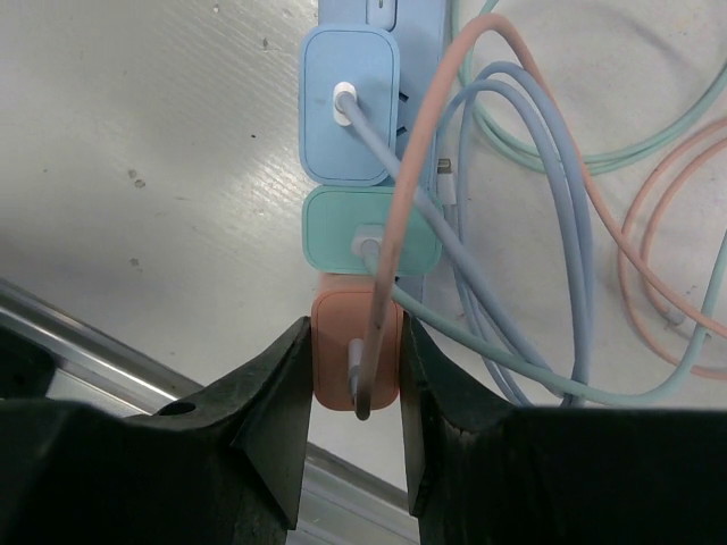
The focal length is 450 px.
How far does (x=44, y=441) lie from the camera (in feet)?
0.108

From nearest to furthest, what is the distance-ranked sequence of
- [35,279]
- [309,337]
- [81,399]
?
[309,337] → [35,279] → [81,399]

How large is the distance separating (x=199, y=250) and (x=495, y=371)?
0.152 metres

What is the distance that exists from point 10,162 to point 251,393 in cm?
18.3

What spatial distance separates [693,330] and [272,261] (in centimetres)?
20.5

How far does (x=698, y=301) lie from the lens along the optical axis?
210 mm

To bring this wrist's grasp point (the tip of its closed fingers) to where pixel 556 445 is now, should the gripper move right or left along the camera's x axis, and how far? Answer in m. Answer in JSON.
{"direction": "right", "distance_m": 0.019}

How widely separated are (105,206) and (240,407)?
6.42 inches

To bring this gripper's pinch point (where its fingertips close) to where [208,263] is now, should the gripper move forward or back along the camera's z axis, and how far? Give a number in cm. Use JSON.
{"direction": "forward", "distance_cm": 5.5}

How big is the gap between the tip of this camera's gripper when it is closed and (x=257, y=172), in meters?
0.084

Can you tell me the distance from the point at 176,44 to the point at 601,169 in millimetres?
180

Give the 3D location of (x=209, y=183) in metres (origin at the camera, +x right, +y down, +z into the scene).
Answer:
(-0.070, -0.037, 0.191)

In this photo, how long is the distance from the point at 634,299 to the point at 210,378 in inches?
8.30

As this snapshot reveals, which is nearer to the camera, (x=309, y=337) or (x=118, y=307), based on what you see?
(x=309, y=337)

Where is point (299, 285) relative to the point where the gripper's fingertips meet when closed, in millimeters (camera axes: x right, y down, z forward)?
(-29, -11, 58)

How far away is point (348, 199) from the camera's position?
12.4cm

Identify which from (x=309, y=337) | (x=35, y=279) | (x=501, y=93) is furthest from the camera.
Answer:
(x=35, y=279)

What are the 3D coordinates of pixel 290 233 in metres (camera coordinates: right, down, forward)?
(-0.037, -0.016, 0.199)

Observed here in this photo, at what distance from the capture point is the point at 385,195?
12.3 cm

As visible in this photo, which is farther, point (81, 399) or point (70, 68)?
point (81, 399)

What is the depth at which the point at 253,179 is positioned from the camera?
0.191 m

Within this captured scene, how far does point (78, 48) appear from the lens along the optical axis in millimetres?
173

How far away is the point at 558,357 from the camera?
22.0 cm

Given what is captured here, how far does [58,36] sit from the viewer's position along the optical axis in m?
0.171

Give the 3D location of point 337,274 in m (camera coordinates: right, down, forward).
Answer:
(-0.010, 0.001, 0.132)

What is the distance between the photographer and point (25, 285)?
0.209 meters

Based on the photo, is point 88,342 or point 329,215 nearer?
point 329,215
